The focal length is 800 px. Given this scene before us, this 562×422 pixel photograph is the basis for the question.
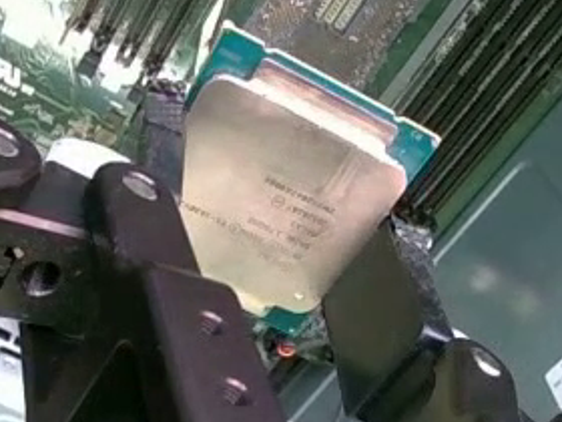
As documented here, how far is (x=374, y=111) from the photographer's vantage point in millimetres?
147

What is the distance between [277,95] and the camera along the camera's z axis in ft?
0.46

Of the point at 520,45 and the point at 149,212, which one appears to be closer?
the point at 149,212

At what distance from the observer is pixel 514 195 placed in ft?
1.01

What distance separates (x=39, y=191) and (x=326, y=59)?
0.674 ft

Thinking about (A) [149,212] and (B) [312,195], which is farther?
(B) [312,195]

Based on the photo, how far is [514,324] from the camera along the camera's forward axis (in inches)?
10.66

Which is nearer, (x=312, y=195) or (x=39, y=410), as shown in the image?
(x=39, y=410)

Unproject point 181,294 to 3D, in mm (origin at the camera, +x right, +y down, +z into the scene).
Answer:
(-11, 9, 87)

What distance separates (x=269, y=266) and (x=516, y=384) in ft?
0.43

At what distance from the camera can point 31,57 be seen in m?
0.30

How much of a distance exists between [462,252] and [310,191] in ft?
0.62

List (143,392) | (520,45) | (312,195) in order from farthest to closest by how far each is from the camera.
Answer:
1. (520,45)
2. (312,195)
3. (143,392)

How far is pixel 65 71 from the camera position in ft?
0.98

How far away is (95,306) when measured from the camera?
0.332 feet

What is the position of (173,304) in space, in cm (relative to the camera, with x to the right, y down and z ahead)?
(-1.1, 1.0, 8.4)

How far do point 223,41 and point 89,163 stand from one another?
0.04m

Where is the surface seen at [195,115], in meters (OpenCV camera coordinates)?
(-0.015, -0.016, 0.139)

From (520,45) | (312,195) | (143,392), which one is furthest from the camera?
(520,45)

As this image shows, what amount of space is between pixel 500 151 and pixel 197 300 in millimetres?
254

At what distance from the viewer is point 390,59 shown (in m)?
0.30

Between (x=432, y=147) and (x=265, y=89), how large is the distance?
0.111 ft

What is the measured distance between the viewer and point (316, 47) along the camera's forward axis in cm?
29.6
